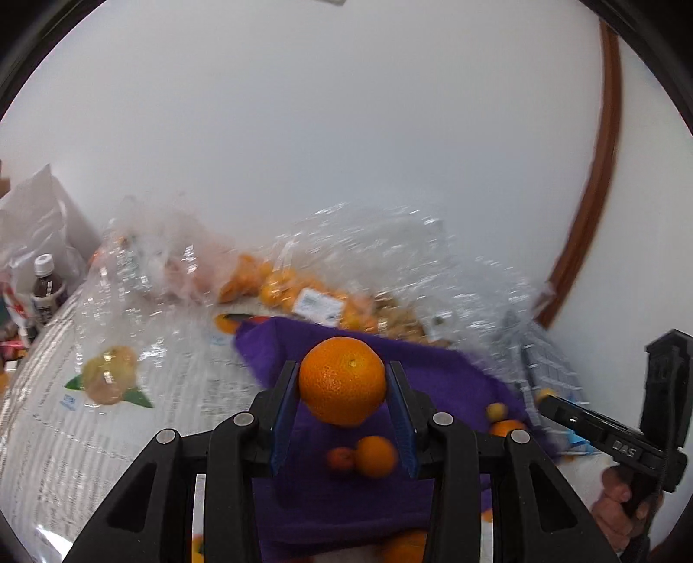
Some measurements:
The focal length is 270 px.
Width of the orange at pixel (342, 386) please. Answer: Close to 3.8 cm.
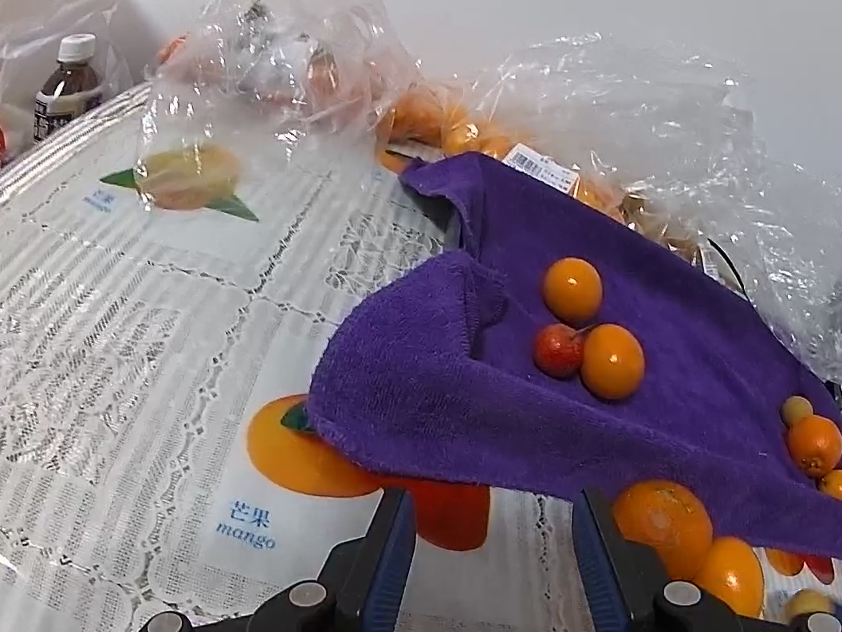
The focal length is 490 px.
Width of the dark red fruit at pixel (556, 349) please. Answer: Close to 2.2 cm.
